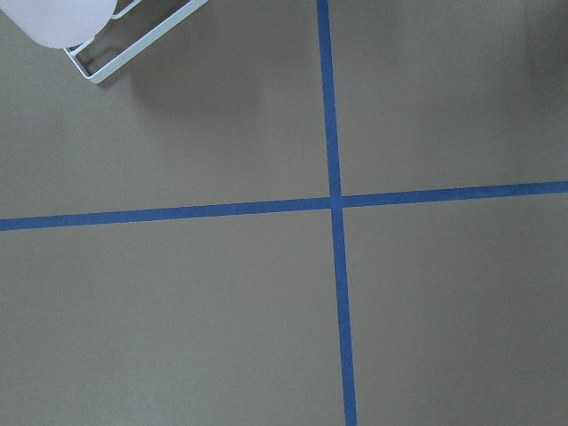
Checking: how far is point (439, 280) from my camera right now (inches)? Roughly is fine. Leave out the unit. 14
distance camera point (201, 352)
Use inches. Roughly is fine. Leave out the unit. 14
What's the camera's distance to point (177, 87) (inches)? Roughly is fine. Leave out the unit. 14
